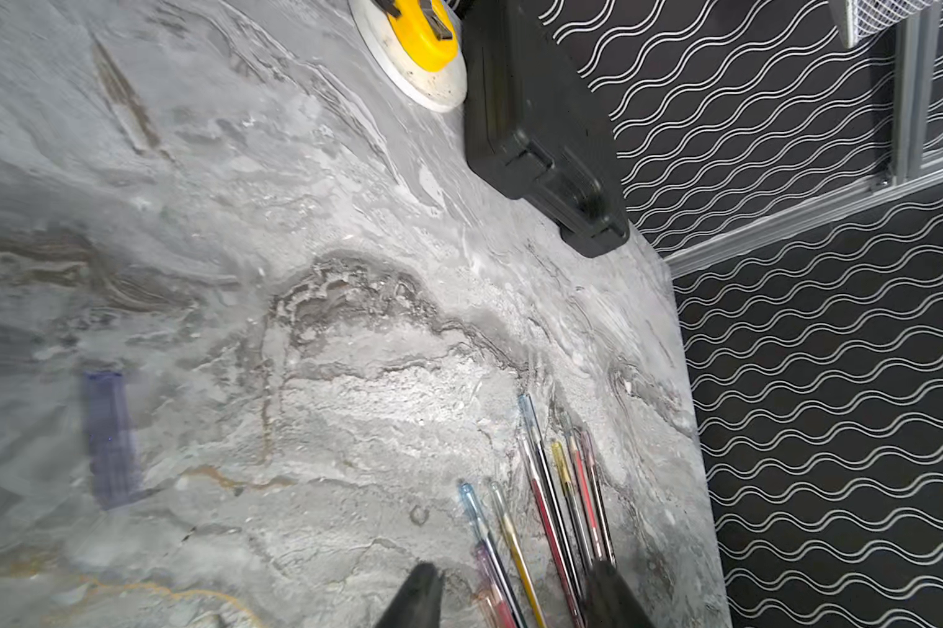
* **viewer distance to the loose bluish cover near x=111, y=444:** 0.156 m
